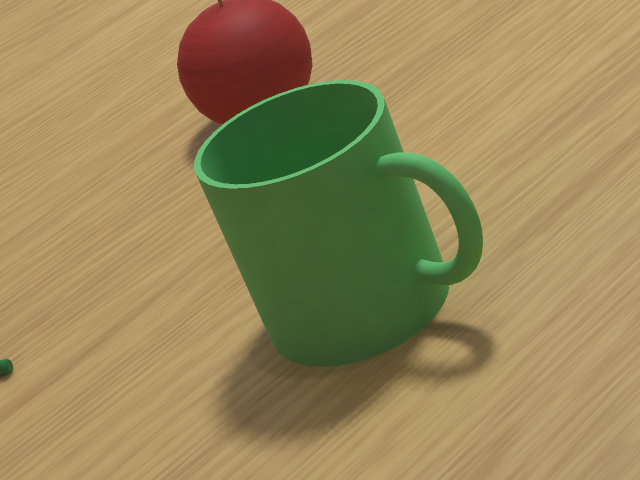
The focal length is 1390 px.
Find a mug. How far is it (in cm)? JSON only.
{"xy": [333, 222], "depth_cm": 55.8}
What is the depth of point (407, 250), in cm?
58.1
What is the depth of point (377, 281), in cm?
57.5
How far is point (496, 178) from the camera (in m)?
0.681
